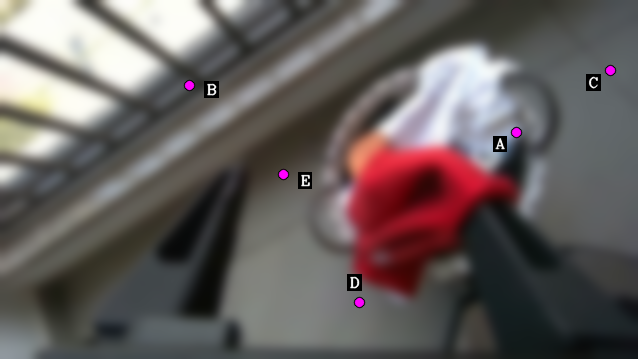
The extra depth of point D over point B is 202 millimeters.
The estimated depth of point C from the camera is 823 millimeters.
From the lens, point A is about 531 millimeters away.
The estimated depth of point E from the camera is 1024 millimeters.
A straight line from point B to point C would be 1058 millimeters long.
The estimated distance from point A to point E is 663 millimeters.
